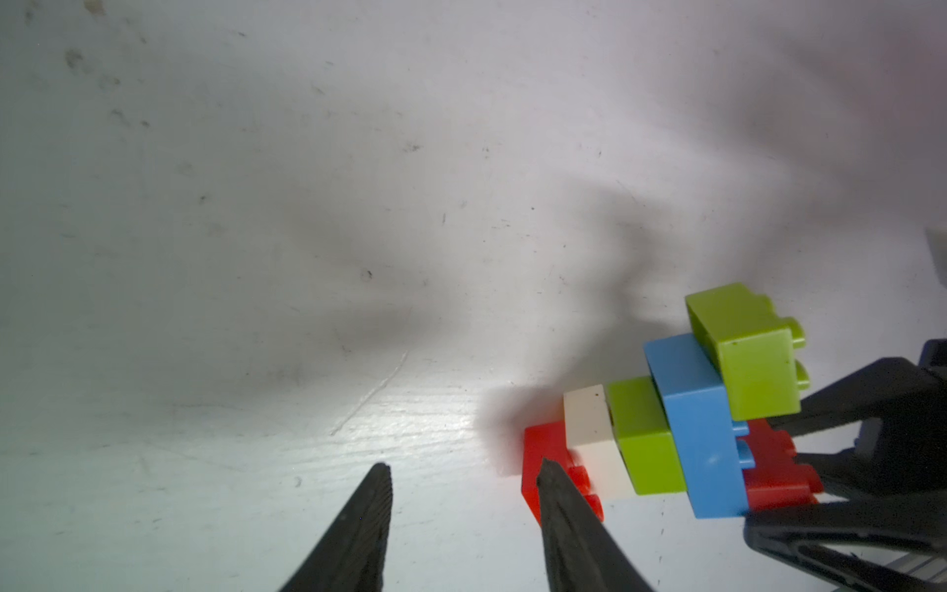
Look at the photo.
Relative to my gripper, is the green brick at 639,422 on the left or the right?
right
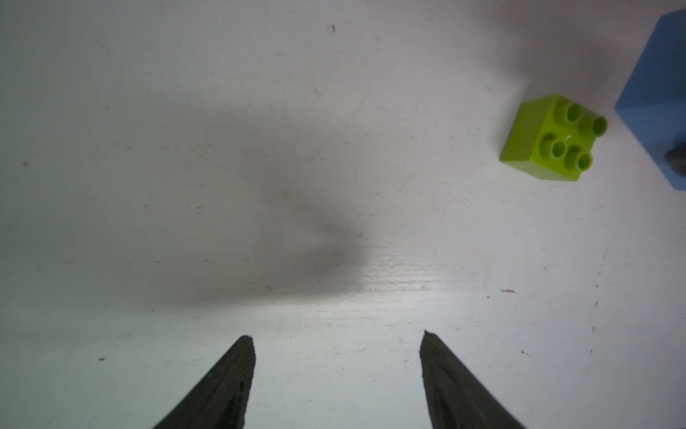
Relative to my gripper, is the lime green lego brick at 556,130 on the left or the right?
right
